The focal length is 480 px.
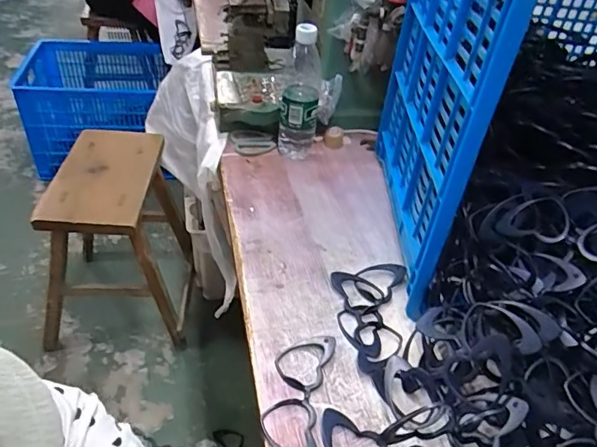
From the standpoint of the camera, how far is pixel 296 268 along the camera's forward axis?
660 mm

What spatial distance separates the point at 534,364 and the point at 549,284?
0.087 metres

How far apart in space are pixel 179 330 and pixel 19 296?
585mm

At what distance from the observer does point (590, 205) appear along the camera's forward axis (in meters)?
0.549

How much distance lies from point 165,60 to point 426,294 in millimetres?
1957

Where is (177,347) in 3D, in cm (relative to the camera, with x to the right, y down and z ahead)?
(-34.4, 35.3, 135.1)

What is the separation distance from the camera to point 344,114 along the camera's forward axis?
936mm

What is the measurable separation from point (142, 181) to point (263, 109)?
44.1 cm

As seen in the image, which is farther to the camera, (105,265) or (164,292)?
(105,265)

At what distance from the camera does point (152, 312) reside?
58.05 inches

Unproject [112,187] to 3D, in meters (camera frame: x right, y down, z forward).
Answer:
(-0.447, -0.086, 1.141)

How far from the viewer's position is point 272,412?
487 mm

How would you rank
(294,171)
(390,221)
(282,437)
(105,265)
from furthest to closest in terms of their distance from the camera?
(105,265) > (294,171) > (390,221) > (282,437)

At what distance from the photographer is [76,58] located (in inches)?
80.32

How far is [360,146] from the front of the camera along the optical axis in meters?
0.928

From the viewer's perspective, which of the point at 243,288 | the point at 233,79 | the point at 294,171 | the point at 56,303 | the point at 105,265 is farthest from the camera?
the point at 105,265

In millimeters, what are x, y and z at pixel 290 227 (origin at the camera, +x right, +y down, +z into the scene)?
(-11, 6, 719)

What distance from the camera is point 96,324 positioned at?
1.433m

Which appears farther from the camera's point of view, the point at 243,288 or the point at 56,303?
the point at 56,303

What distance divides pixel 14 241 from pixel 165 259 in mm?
492

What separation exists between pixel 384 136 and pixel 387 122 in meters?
0.026

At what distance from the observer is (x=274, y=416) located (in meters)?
0.485

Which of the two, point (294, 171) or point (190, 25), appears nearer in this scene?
point (294, 171)
